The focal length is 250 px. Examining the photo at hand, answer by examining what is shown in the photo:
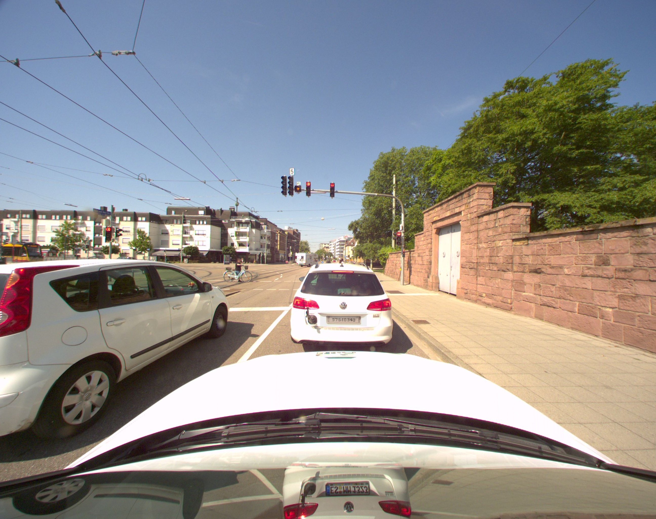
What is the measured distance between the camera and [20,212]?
6147 cm

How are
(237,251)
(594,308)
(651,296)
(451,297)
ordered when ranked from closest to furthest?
(651,296) → (594,308) → (451,297) → (237,251)

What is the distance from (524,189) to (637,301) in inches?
435

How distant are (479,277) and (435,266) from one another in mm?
3721

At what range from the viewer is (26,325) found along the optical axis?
190cm

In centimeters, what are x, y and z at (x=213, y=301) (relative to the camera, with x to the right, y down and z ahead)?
(-222, 80, 459)

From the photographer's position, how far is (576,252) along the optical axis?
4716 millimetres

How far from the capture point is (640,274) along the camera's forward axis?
12.2ft

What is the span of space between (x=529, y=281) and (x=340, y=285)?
4946 mm

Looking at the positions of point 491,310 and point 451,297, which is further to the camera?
point 451,297

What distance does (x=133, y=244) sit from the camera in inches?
2053

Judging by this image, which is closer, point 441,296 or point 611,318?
point 611,318

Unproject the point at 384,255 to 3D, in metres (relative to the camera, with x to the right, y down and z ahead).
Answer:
(4.65, -0.24, 22.03)

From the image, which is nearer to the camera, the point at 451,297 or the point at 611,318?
the point at 611,318

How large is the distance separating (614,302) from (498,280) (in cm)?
280

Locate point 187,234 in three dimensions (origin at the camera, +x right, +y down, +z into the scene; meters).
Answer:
(-37.96, -6.02, 64.39)

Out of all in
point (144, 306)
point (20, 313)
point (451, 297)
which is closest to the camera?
point (20, 313)

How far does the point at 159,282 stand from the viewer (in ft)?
11.0

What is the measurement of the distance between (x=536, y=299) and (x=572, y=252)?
1.36 metres

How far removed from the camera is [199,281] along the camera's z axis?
4.36 meters

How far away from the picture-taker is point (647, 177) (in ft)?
36.9

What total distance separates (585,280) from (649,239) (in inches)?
45.3

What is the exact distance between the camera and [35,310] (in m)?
1.99
